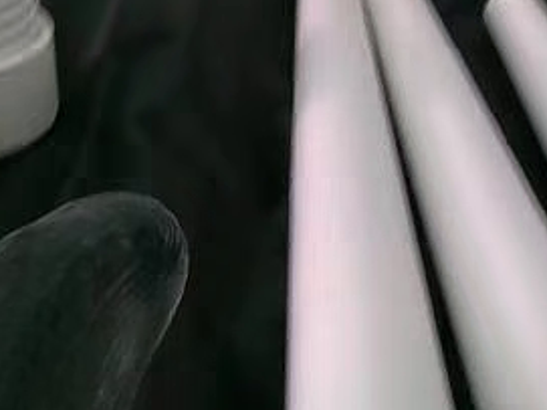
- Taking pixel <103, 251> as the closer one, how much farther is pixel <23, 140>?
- 21.4 centimetres
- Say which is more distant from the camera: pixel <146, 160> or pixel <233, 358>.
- pixel <146, 160>
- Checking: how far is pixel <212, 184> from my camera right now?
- 30.6 centimetres
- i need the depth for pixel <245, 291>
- 26.2 centimetres
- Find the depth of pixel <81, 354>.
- 7.6 centimetres
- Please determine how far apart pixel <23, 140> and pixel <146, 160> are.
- 4.4 centimetres
